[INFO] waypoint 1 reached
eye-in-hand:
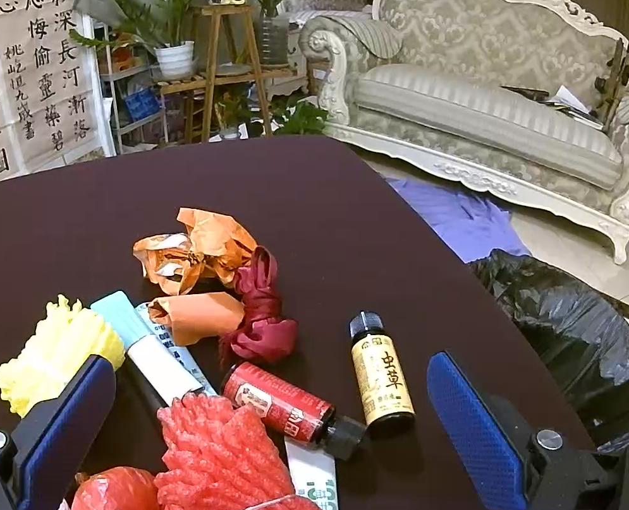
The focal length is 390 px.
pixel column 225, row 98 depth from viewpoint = 1.45 meters
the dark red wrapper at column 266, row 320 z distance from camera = 0.21 meters
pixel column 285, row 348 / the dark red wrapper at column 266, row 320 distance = 0.02 meters
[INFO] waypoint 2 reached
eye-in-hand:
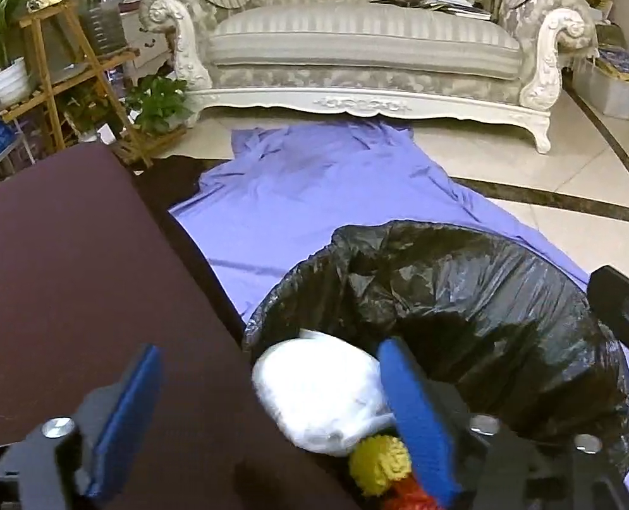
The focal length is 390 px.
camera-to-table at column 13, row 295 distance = 0.18 meters
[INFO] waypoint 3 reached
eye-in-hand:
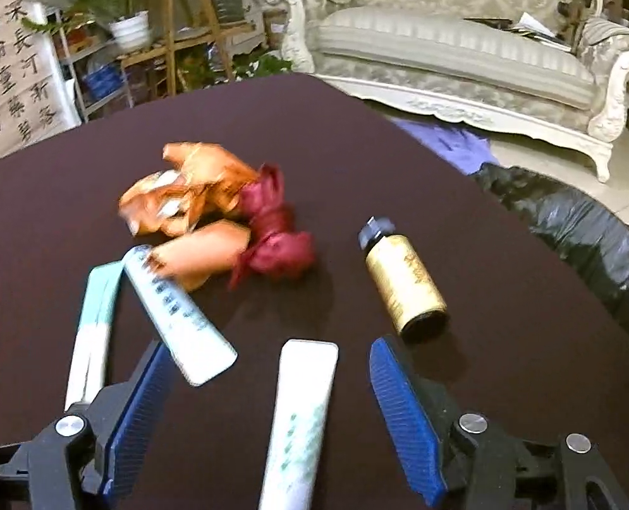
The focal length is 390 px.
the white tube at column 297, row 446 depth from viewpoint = 0.13 meters
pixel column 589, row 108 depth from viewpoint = 1.25 meters
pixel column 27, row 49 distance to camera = 0.82 meters
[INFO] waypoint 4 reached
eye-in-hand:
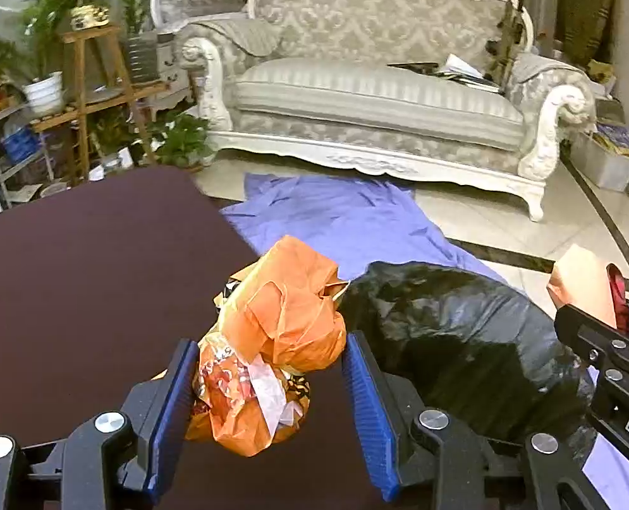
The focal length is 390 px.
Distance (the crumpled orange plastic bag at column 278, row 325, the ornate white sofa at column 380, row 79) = 1.58 meters
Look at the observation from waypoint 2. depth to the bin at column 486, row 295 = 0.29 meters
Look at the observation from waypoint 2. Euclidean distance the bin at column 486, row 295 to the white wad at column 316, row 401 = 0.23 meters
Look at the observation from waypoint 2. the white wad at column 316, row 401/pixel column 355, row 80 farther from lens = pixel column 355, row 80
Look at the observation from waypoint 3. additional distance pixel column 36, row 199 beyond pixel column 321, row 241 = 0.04 meters
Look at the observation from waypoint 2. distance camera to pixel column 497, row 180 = 1.28 meters
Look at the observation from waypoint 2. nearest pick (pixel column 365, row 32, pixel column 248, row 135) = pixel column 365, row 32
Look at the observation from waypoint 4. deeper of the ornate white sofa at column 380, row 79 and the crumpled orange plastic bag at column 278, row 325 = the ornate white sofa
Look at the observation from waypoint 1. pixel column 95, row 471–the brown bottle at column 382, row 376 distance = 0.15 meters
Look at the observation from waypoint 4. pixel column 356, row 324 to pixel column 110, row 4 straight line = 1.43 meters
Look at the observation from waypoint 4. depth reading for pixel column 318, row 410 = 0.19 meters
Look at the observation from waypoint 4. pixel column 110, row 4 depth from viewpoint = 1.06 meters
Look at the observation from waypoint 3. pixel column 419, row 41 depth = 1.38 meters
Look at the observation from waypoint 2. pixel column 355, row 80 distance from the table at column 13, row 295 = 1.46 meters
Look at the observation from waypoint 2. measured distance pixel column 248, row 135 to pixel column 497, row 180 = 1.01 meters
